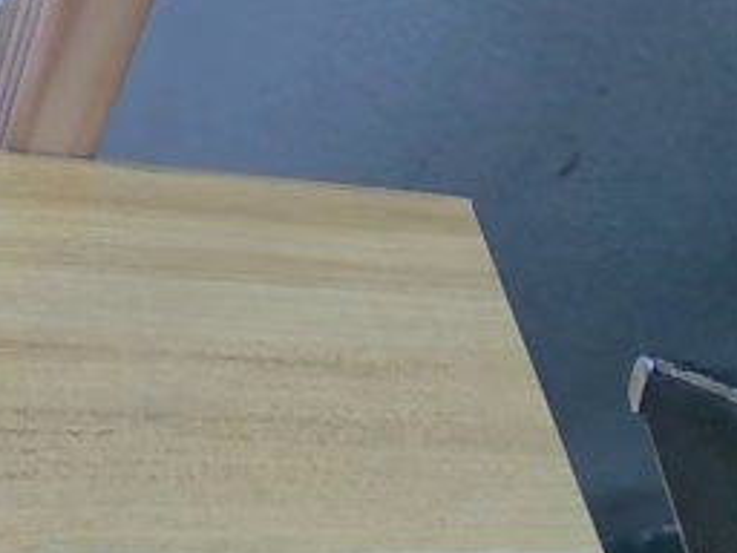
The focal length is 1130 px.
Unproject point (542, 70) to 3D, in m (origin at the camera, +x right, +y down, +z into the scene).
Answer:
(0.092, -0.113, 0.642)

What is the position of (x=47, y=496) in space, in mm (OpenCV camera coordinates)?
(-51, 35, 174)

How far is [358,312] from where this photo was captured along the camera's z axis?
0.229m

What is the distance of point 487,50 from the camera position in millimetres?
626

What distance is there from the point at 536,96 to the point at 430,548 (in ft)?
1.585

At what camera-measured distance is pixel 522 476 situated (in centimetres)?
22.4

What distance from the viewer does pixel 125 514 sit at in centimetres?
17.8

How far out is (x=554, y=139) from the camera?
68.4 cm

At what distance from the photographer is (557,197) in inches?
28.58

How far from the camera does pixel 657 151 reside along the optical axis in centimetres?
70.3

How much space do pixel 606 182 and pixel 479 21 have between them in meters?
0.158

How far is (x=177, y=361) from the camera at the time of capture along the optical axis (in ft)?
0.660

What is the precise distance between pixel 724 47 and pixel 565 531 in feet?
1.569

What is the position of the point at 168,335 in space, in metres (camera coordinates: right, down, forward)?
(-0.037, 0.011, 0.204)

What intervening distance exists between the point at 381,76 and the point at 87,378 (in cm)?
47.2

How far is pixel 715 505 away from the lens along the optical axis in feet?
0.333

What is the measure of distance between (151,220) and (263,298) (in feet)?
0.088
